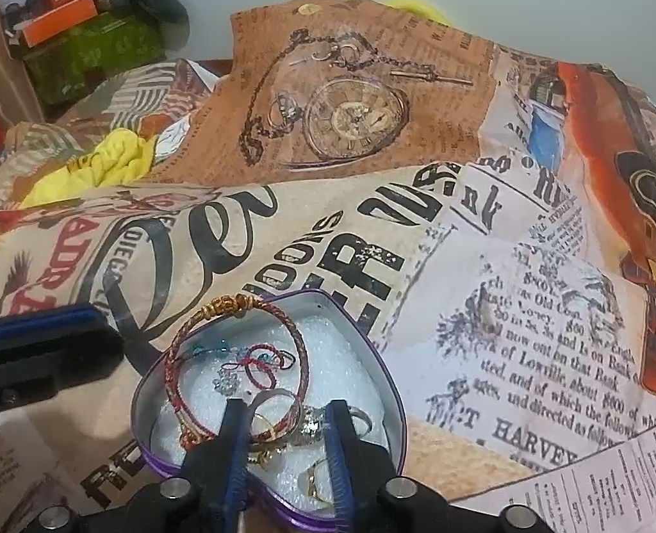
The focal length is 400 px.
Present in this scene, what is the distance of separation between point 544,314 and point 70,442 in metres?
0.254

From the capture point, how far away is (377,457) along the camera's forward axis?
0.087m

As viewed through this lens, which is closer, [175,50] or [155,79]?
[155,79]

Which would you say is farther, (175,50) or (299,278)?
(175,50)

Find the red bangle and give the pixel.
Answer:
[191, 373]

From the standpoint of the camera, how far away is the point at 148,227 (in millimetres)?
245

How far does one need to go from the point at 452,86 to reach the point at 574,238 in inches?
9.99

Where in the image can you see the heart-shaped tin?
[387, 386]

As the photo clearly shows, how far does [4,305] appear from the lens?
20.6 centimetres

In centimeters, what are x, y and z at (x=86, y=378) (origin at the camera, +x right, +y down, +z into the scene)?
(-6.8, 3.0, 9.3)

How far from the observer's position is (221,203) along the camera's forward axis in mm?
271

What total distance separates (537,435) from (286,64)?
1.597 feet

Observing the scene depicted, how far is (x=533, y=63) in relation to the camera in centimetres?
55.2

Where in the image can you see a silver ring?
[278,405]

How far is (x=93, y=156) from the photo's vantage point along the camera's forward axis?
1.535 feet

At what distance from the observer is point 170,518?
0.061 metres

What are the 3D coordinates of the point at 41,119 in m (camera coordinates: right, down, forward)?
(-1.242, -0.716, 1.352)

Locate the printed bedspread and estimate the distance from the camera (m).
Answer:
[518,277], 0.207 m

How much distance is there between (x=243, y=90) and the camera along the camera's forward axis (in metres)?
0.511

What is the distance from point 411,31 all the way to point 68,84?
1.332 metres

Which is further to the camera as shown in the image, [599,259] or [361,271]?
[599,259]
